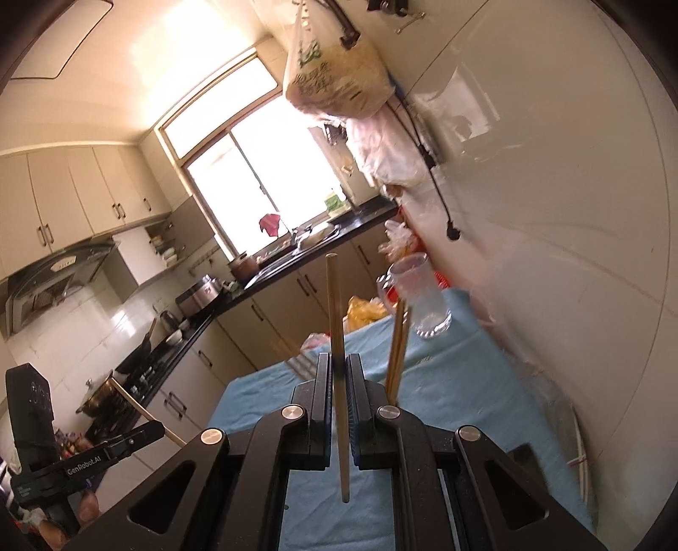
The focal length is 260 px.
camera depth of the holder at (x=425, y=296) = 0.46 meters.
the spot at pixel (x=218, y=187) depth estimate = 1.97 meters.
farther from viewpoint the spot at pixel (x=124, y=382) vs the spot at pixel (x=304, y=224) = The spot at pixel (x=304, y=224).
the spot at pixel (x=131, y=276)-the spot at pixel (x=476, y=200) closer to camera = The spot at pixel (x=476, y=200).
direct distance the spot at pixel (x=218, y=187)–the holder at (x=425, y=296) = 2.12 meters.
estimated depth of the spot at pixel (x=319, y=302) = 1.64 meters.
